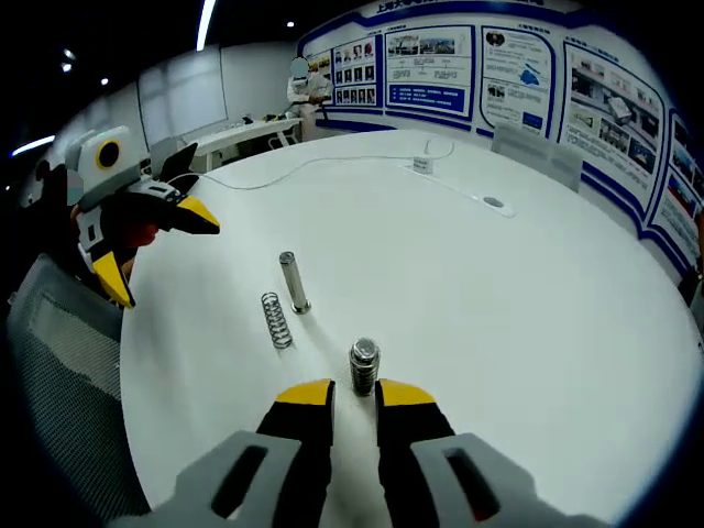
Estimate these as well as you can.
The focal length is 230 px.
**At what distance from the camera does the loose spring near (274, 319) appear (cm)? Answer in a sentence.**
That's 18.3 cm.

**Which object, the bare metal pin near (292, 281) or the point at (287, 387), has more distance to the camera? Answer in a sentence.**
I think the bare metal pin near (292, 281).

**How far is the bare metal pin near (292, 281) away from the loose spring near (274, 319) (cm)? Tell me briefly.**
About 4.1 cm apart.

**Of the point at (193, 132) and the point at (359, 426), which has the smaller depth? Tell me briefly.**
The point at (359, 426), by the look of it.

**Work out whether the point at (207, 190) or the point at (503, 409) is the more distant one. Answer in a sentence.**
It's the point at (207, 190).

